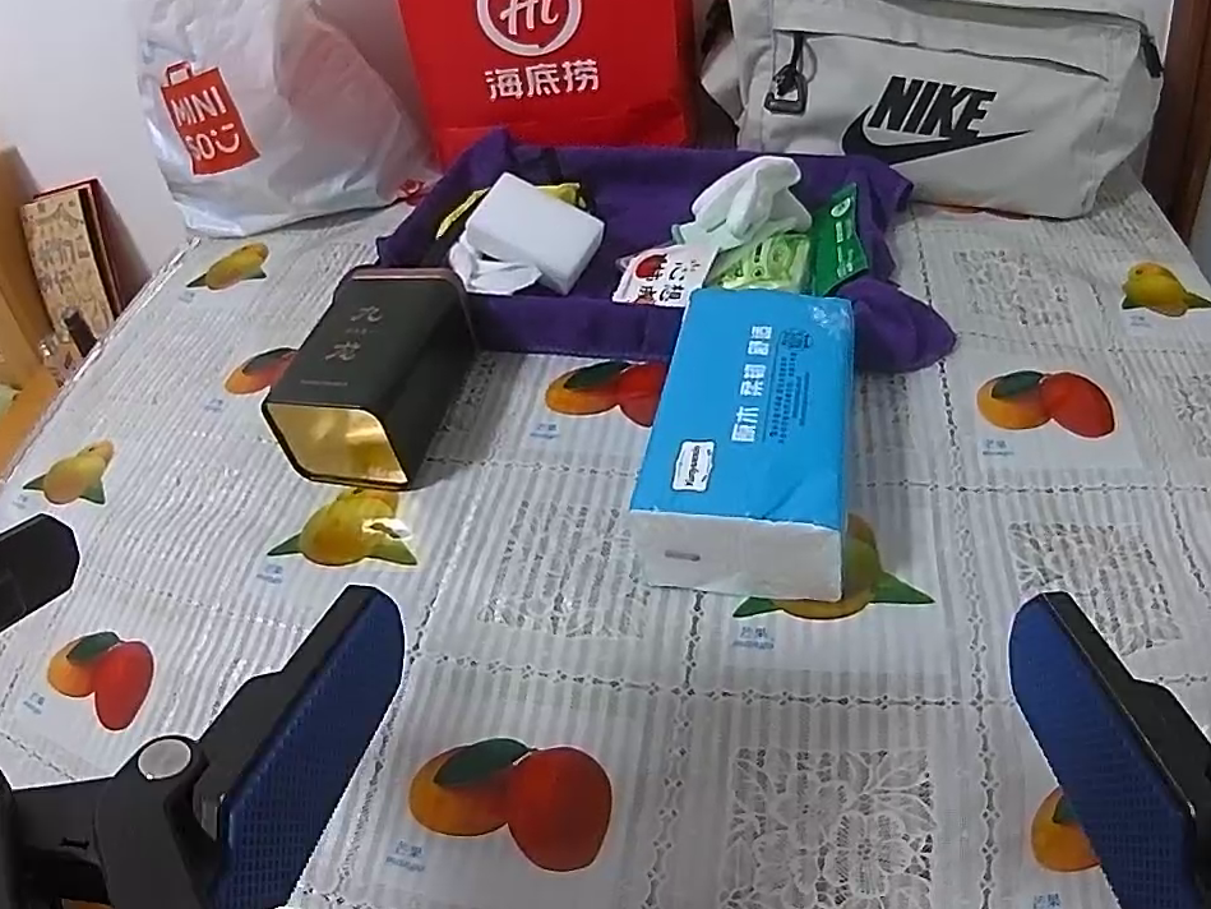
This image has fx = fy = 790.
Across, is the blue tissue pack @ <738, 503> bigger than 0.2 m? nope
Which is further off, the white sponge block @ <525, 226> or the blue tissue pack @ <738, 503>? the white sponge block
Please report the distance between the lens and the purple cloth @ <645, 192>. 61.2 cm
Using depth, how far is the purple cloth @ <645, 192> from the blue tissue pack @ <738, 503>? 36.3 cm
